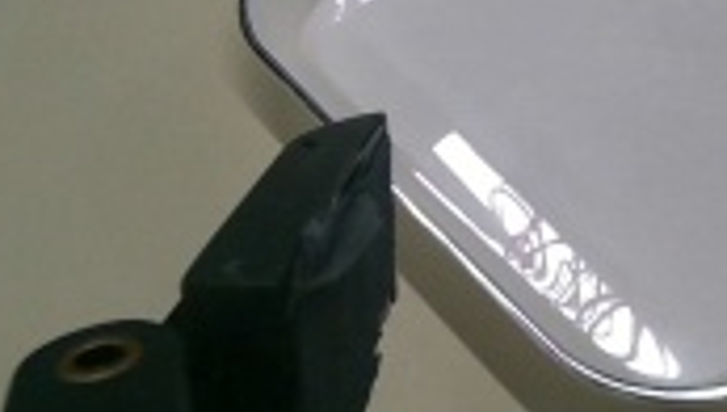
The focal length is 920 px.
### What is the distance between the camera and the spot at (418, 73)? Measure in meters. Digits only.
0.210

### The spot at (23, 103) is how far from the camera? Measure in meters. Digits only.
0.238

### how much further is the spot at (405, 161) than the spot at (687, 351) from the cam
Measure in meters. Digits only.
0.039

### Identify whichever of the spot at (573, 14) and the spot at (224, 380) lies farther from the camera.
spot at (573, 14)

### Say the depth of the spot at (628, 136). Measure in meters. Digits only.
0.185

